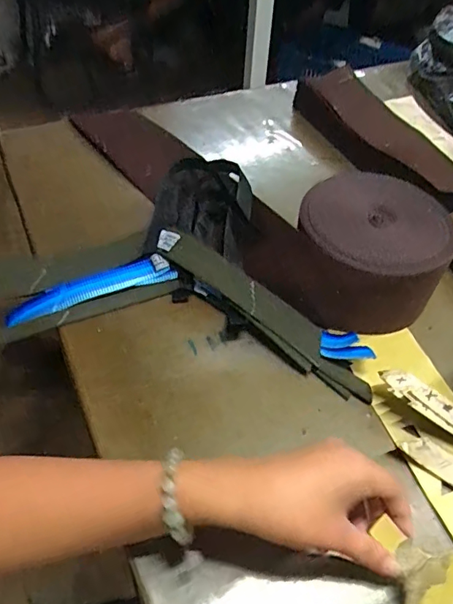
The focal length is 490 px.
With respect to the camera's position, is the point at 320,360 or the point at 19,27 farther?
the point at 19,27

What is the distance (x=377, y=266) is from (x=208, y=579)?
0.27 metres

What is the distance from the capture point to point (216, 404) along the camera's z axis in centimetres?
41.0

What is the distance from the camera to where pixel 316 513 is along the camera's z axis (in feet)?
0.95

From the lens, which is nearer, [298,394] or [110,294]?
[298,394]

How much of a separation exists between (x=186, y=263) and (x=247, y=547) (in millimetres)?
264

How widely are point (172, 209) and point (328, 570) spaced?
1.187 feet

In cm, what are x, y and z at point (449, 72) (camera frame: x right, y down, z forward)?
(32.5, -33.4, 71.8)

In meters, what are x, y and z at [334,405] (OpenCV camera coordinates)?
(0.093, 0.089, 0.413)

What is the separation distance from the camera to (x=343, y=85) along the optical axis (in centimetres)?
69.8

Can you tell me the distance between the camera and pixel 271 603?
314 millimetres

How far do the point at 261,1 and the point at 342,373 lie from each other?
3.961 feet

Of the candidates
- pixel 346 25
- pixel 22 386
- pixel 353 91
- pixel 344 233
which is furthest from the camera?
pixel 346 25

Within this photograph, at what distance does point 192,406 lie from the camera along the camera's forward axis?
0.41 m

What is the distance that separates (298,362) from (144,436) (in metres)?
0.15

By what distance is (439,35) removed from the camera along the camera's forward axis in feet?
2.44

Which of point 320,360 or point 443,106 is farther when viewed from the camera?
point 443,106

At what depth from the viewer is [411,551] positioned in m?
0.31

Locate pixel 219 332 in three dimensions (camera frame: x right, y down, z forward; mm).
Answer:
(-6, 28, 454)

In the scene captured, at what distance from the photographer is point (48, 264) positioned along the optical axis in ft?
1.58

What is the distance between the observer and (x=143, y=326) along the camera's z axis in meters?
0.46

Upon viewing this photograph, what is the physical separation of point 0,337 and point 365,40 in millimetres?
2023

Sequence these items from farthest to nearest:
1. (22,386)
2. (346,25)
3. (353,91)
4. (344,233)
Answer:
(346,25) > (353,91) > (22,386) > (344,233)
